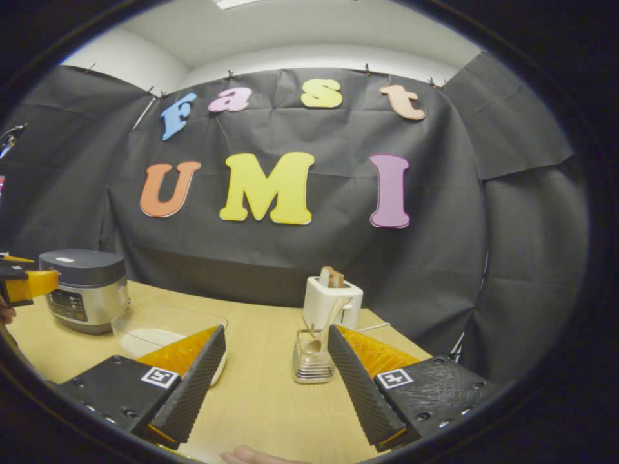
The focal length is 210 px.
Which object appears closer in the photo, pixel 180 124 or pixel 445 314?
pixel 445 314

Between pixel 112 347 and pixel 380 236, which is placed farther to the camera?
pixel 380 236

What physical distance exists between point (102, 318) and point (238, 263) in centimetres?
54.0

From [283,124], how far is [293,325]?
904mm

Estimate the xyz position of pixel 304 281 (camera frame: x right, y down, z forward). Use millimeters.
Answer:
(-16, 205, 761)

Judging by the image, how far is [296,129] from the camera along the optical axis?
82.4cm

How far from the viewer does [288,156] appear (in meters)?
0.792

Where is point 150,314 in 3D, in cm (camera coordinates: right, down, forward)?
(-35.7, 20.9, 34.9)

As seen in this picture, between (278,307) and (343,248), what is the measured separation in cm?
35.5

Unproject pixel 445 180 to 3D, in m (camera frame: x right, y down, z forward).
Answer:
(0.576, -0.256, 0.736)

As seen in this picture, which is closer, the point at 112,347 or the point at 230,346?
the point at 112,347

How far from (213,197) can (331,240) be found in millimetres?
502

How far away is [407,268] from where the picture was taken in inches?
29.56

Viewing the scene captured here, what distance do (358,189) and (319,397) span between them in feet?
2.335

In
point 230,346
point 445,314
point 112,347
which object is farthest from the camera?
point 445,314

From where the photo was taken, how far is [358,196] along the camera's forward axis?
742mm

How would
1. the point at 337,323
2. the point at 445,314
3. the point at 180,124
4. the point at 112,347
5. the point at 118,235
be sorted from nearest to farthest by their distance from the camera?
the point at 112,347, the point at 337,323, the point at 445,314, the point at 118,235, the point at 180,124

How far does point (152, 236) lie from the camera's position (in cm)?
76.0

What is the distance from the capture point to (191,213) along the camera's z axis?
78.1 cm

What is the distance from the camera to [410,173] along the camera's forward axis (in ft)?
2.412

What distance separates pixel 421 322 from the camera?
0.703 meters

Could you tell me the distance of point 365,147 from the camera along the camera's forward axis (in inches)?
30.49

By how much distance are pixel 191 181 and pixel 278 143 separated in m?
0.417
